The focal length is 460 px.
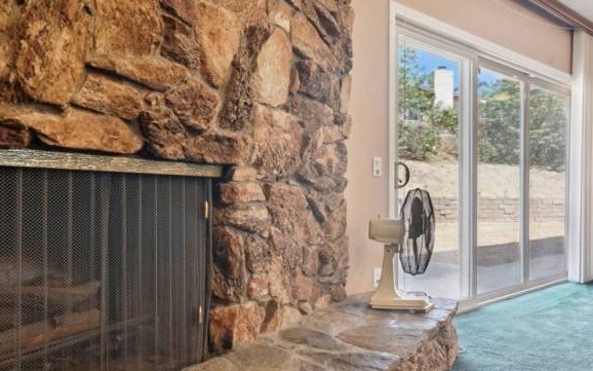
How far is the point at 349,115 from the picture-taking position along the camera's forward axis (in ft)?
8.59

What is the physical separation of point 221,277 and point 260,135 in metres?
0.60

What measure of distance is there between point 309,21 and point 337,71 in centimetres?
33

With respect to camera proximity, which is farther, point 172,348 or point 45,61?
point 172,348

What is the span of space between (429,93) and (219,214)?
2188 millimetres

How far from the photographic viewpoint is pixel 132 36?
52.6 inches

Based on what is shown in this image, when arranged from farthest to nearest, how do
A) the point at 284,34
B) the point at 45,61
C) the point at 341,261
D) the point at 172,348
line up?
1. the point at 341,261
2. the point at 284,34
3. the point at 172,348
4. the point at 45,61

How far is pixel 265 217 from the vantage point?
1919mm

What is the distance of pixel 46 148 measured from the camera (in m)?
1.17

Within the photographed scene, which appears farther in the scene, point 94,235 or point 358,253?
point 358,253

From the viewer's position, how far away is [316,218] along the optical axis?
2281mm

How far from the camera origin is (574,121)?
4.84 meters

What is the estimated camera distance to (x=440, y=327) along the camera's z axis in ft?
7.30

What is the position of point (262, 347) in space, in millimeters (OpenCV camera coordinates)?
(-139, 643, 1786)

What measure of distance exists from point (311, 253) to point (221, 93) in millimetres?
926

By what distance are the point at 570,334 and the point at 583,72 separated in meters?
2.90

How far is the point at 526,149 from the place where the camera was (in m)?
4.27

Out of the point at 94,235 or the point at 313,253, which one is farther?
the point at 313,253

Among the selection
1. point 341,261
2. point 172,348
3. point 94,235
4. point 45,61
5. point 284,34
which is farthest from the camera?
point 341,261

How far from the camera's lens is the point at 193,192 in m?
1.70

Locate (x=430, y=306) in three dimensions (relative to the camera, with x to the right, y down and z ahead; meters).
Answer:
(0.69, 0.63, 2.41)

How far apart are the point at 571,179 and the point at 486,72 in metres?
1.79

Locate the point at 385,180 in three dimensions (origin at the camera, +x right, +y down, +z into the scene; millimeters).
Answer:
(541, -29, 2869)
